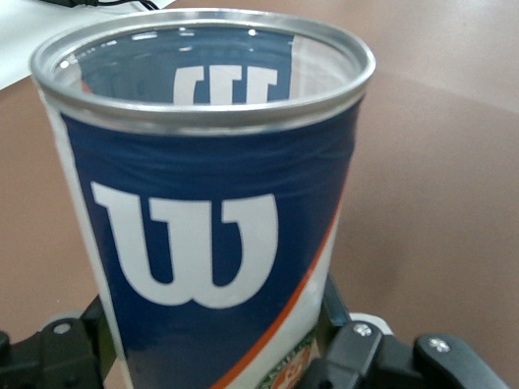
**Question:** In its own camera frame, must the tool tip rise or drop to point straight at the blue Wilson tennis ball can?
**Answer:** up

